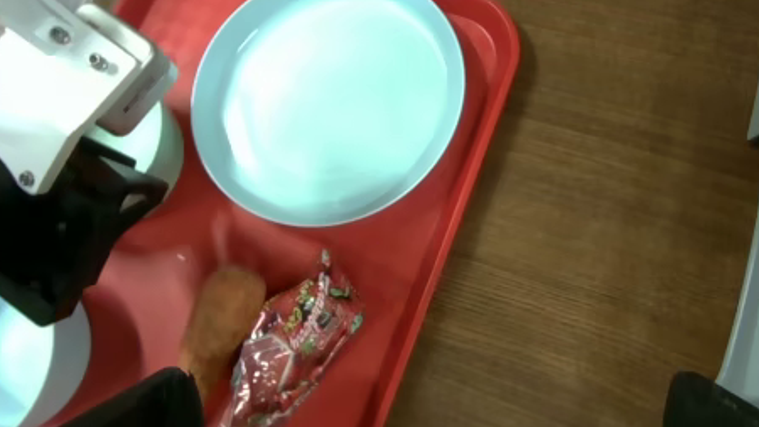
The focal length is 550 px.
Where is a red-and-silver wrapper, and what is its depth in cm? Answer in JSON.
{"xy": [292, 340], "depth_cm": 32.3}
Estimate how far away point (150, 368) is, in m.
0.346
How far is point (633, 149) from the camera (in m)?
0.345
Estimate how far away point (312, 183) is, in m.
0.361
